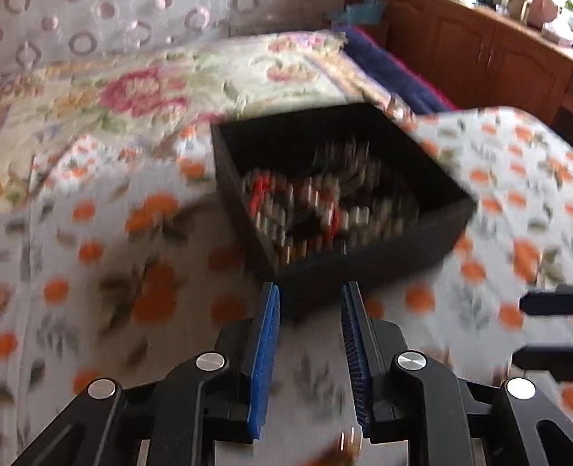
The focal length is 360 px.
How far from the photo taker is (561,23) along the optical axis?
0.961m

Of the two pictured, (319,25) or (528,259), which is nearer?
(528,259)

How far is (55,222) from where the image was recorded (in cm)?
23.8

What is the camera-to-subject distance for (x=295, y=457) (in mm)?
150

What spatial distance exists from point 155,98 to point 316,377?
0.935m

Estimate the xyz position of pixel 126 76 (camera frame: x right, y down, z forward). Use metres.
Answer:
(-0.525, -0.486, 0.996)

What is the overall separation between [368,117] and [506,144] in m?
0.195

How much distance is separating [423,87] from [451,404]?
1.150 metres

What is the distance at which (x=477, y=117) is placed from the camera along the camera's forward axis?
0.368 meters

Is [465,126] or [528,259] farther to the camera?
[465,126]

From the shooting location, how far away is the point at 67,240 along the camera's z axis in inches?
9.01

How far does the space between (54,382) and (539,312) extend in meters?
0.283

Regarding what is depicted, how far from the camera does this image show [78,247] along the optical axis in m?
0.226

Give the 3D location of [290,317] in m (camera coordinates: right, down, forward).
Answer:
(0.002, 0.046, 0.192)

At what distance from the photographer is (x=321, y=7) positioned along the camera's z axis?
1.881 metres

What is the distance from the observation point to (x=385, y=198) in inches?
9.41

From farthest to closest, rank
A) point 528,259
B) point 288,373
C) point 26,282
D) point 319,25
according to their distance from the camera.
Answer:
point 319,25 > point 528,259 > point 26,282 > point 288,373

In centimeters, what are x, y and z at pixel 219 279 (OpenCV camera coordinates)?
(-4.1, 2.9, 21.7)

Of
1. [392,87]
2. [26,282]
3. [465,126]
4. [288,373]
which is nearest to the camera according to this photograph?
[288,373]

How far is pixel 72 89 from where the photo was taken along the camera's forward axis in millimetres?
935

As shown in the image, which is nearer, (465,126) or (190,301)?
(190,301)

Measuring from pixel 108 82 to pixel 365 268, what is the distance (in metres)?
1.118

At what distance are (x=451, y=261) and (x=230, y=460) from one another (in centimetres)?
18.6
